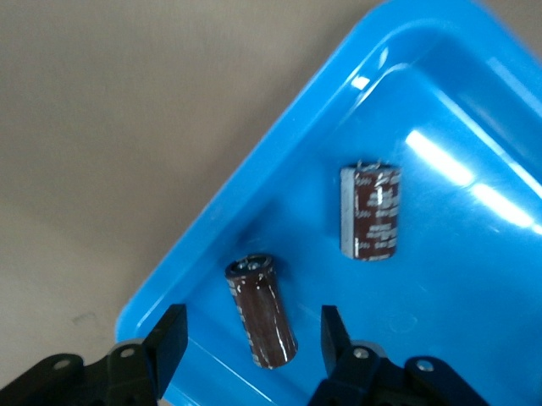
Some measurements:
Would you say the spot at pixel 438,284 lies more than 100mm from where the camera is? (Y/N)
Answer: Y.
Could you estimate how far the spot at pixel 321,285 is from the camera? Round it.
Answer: 20cm.
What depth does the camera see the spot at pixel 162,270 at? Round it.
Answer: 18cm.
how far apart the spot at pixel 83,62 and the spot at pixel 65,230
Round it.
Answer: 11cm.
